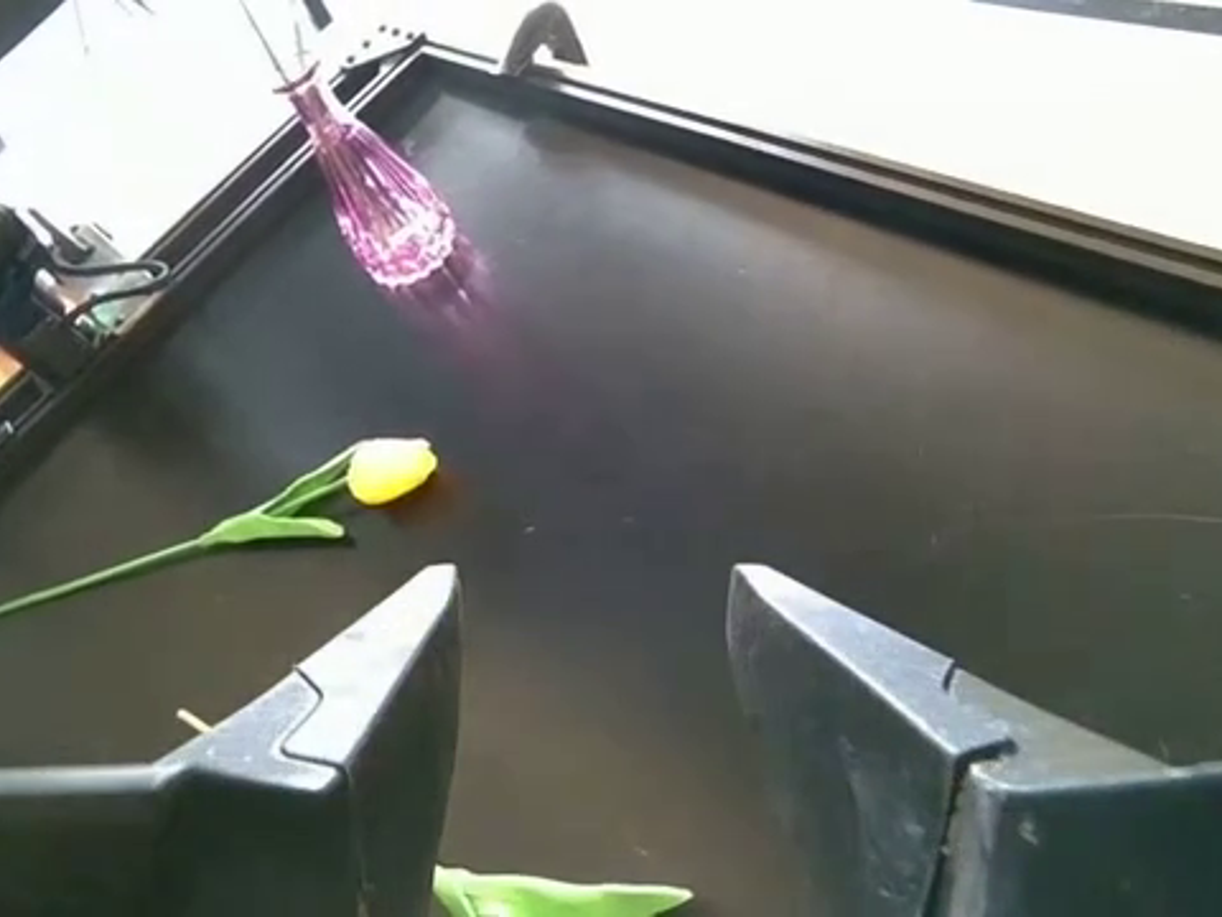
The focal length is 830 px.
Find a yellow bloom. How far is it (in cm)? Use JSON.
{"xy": [393, 462], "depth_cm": 45.6}
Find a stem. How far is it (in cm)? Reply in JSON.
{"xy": [182, 548], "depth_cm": 50.2}
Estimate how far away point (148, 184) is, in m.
0.750
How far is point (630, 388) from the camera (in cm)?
44.7
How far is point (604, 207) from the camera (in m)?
0.530
